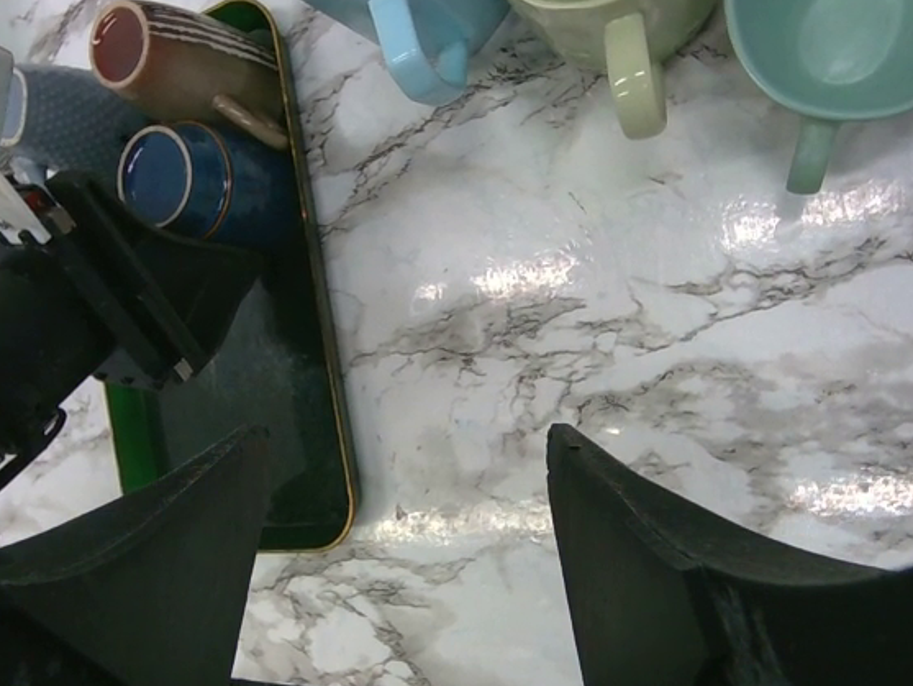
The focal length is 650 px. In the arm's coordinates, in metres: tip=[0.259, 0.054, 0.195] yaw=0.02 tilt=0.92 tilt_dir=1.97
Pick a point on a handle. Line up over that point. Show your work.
Handle: at (433, 86)
Where the gripper would land: (585, 380)
Error right in the picture ≈ -0.038 m
Error up in the picture ≈ 0.118 m
Picture right, in the arm's axes = (cos(yaw), sin(yaw)) = (cos(0.02), sin(0.02)) = (1.000, 0.020)
Picture up, in the arm's axes = (-sin(yaw), cos(yaw)) = (-0.020, 1.000)
Move = error right · picture right + error up · picture up = -0.038 · (1.000, 0.020) + 0.118 · (-0.020, 1.000) = (-0.040, 0.117) m
Target = tip + move = (0.259, 0.054) + (-0.040, 0.117) = (0.219, 0.171) m
Length of the move = √((-0.040)² + 0.117²) = 0.124 m
Already lined up (within 0.02 m)? 0.124 ≥ 0.02, so no
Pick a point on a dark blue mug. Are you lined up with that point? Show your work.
Dark blue mug: at (200, 181)
Where the gripper would land: (585, 380)
Error right in the picture ≈ -0.163 m
Error up in the picture ≈ 0.097 m
Picture right, in the arm's axes = (cos(yaw), sin(yaw)) = (cos(0.02), sin(0.02)) = (1.000, 0.020)
Picture up, in the arm's axes = (-sin(yaw), cos(yaw)) = (-0.020, 1.000)
Move = error right · picture right + error up · picture up = -0.163 · (1.000, 0.020) + 0.097 · (-0.020, 1.000) = (-0.165, 0.094) m
Target = tip + move = (0.259, 0.054) + (-0.165, 0.094) = (0.094, 0.148) m
Length of the move = √((-0.165)² + 0.094²) = 0.190 m
Lined up (within 0.02 m)? 0.190 ≥ 0.02, so no
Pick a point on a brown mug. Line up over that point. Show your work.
Brown mug: at (177, 63)
Where the gripper would land: (585, 380)
Error right in the picture ≈ -0.178 m
Error up in the picture ≈ 0.157 m
Picture right, in the arm's axes = (cos(yaw), sin(yaw)) = (cos(0.02), sin(0.02)) = (1.000, 0.020)
Picture up, in the arm's axes = (-sin(yaw), cos(yaw)) = (-0.020, 1.000)
Move = error right · picture right + error up · picture up = -0.178 · (1.000, 0.020) + 0.157 · (-0.020, 1.000) = (-0.181, 0.153) m
Target = tip + move = (0.259, 0.054) + (-0.181, 0.153) = (0.078, 0.207) m
Length of the move = √((-0.181)² + 0.153²) = 0.237 m
Already lined up (within 0.02 m)? 0.237 ≥ 0.02, so no
